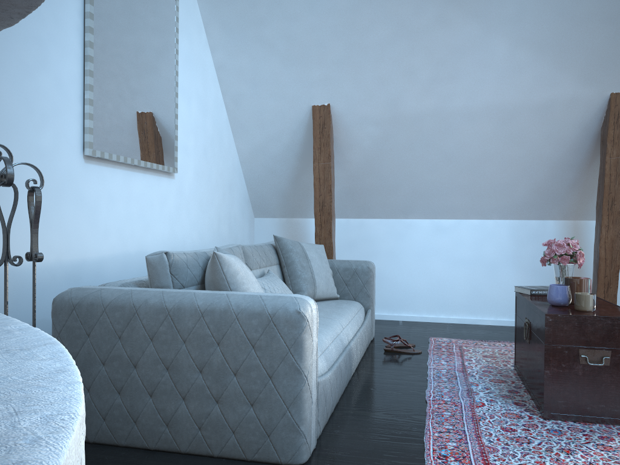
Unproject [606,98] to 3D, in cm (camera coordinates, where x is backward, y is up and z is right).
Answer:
(-393, 98, 217)

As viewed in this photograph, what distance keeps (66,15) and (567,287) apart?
2.79 meters

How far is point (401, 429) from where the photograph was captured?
2.34 meters

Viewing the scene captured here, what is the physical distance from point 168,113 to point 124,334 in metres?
1.85

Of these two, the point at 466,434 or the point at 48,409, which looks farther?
the point at 466,434

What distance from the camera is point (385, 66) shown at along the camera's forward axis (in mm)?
4064

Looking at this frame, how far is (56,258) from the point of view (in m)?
2.53

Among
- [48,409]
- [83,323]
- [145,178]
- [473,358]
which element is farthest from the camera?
[473,358]

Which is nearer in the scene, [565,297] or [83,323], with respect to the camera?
[83,323]

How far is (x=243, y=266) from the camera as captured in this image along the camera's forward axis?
2.37 metres

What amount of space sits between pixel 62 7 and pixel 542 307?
2.75 m

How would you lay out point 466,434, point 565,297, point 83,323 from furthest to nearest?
point 565,297, point 466,434, point 83,323

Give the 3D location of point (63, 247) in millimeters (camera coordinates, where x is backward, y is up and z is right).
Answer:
(-2586, -71, -1186)

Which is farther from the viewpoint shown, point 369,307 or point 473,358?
point 369,307

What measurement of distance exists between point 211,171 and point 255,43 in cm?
105

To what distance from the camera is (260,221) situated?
17.5 feet

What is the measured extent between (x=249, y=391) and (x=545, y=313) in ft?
4.63

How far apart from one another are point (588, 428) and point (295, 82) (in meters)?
3.12

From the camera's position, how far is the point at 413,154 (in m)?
4.53

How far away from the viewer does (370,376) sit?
10.3 ft

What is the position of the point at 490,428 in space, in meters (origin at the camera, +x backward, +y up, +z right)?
(-2.35, -0.86, 0.79)

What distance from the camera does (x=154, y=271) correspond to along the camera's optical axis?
7.79 ft

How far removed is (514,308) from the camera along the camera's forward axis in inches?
189
